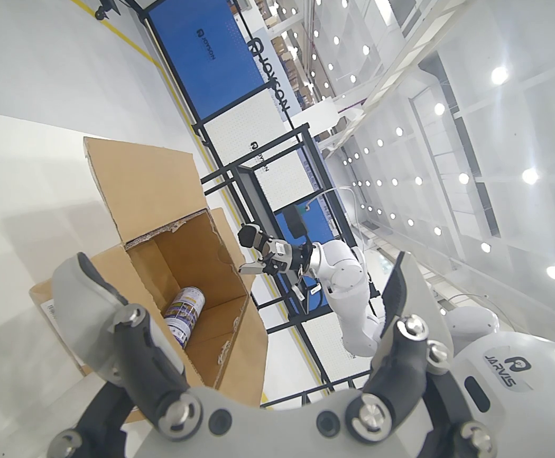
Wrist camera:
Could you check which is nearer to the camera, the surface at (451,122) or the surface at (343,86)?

surface at (451,122)

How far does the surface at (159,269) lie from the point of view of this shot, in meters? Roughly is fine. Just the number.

0.6

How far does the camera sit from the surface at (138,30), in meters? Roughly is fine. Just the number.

2.8

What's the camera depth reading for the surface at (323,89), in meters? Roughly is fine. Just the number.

5.9

